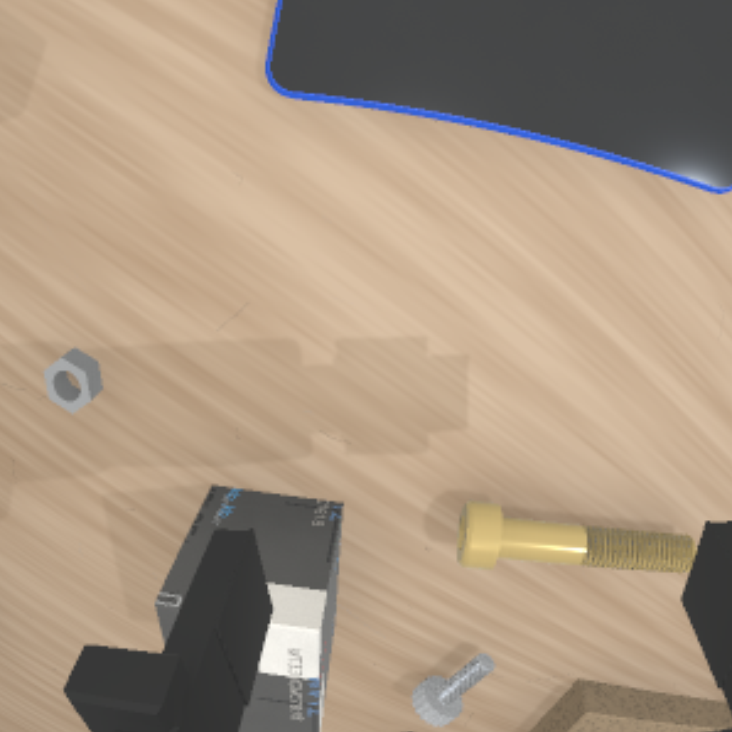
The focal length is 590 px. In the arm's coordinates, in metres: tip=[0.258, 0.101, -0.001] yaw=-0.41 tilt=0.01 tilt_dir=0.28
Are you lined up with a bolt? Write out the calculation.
Bolt: pixel (566, 544)
Spot straight below the gripper: (461, 388)
Offset right in the image ≈ 0.037 m
Offset up in the image ≈ -0.054 m
Image right, in the arm's axes = (cos(yaw), sin(yaw)) = (cos(-0.41), sin(-0.41)) = (0.917, -0.399)
Image up, in the arm's axes = (-sin(yaw), cos(yaw)) = (0.399, 0.917)
Move = offset right × image right + offset up × image up = 0.037 × (0.917, -0.399) + (-0.054) × (0.399, 0.917) = (0.012, -0.064) m
New position = tip + move = (0.258, 0.101) + (0.012, -0.064) = (0.270, 0.037) m
Distance to move = √(0.012² + (-0.064)²) = 0.065 m
Lined up (within 0.02 m)? 0.065 ≥ 0.02, so no
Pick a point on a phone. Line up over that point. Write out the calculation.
Phone: pixel (541, 55)
Spot straight below the gripper: (461, 388)
Offset right in the image ≈ 0.020 m
Offset up in the image ≈ 0.108 m
Image right, in the arm's axes = (cos(yaw), sin(yaw)) = (cos(-0.41), sin(-0.41)) = (0.917, -0.399)
Image up, in the arm's axes = (-sin(yaw), cos(yaw)) = (0.399, 0.917)
Move = offset right × image right + offset up × image up = 0.020 × (0.917, -0.399) + 0.108 × (0.399, 0.917) = (0.061, 0.091) m
New position = tip + move = (0.258, 0.101) + (0.061, 0.091) = (0.319, 0.192) m
Distance to move = √(0.061² + 0.091²) = 0.110 m
Lined up before moving (within 0.02 m)? 0.110 ≥ 0.02, so no
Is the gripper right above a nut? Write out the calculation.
Nut: pixel (65, 386)
Spot straight below the gripper: (461, 388)
Offset right in the image ≈ -0.147 m
Offset up in the image ≈ 0.007 m
Image right, in the arm's axes = (cos(yaw), sin(yaw)) = (cos(-0.41), sin(-0.41)) = (0.917, -0.399)
Image up, in the arm's axes = (-sin(yaw), cos(yaw)) = (0.399, 0.917)
Move = offset right × image right + offset up × image up = -0.147 × (0.917, -0.399) + 0.007 × (0.399, 0.917) = (-0.132, 0.065) m
New position = tip + move = (0.258, 0.101) + (-0.132, 0.065) = (0.126, 0.166) m
Distance to move = √((-0.132)² + 0.065²) = 0.147 m
Lined up (within 0.02 m)? 0.147 ≥ 0.02, so no
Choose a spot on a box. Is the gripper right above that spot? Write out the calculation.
Box: pixel (295, 595)
Spot straight below the gripper: (461, 388)
Offset right in the image ≈ -0.053 m
Offset up in the image ≈ -0.045 m
Image right, in the arm's axes = (cos(yaw), sin(yaw)) = (cos(-0.41), sin(-0.41)) = (0.917, -0.399)
Image up, in the arm's axes = (-sin(yaw), cos(yaw)) = (0.399, 0.917)
Move = offset right × image right + offset up × image up = -0.053 × (0.917, -0.399) + (-0.045) × (0.399, 0.917) = (-0.067, -0.020) m
New position = tip + move = (0.258, 0.101) + (-0.067, -0.020) = (0.191, 0.081) m
Distance to move = √((-0.067)² + (-0.020)²) = 0.070 m
Lined up (within 0.02 m)? 0.070 ≥ 0.02, so no
